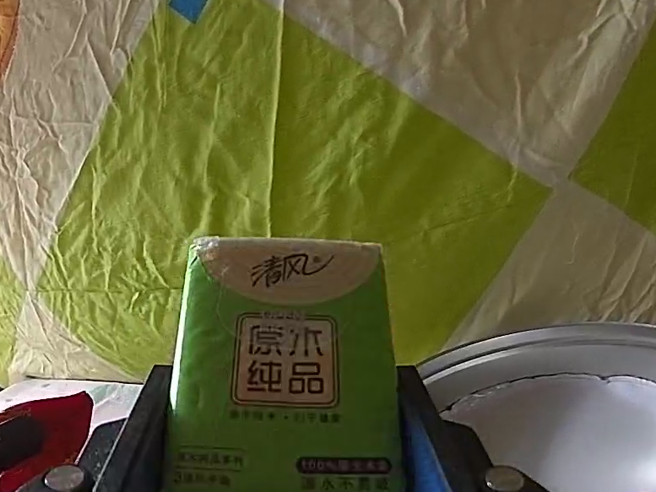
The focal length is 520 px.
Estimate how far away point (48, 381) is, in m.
0.655
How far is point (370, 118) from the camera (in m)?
0.371
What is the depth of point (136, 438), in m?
0.087
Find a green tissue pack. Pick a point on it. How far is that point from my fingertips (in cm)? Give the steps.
Where the fingertips would meet: pixel (284, 387), depth ~ 12.9 cm
Green tissue pack: pixel (281, 427), depth ~ 9.7 cm
Ahead = object depth - fingertip depth = 9.7 - 12.9 = -3.2 cm
Right of the fingertips ~ -0.1 cm
Down from the fingertips ~ -0.1 cm
Straight-line distance = sqrt(ahead**2 + right**2 + down**2) = sqrt((-3.2)**2 + (-0.1)**2 + (-0.1)**2) = 3.2 cm
